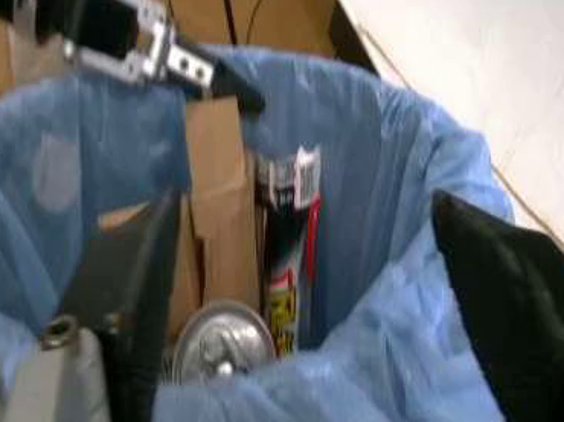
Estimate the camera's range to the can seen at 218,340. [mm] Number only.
251
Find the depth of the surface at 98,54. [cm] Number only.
27.2
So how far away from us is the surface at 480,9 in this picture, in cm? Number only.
51.5
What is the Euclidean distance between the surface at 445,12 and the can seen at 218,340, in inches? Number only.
14.5
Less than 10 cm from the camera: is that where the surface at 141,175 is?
No.
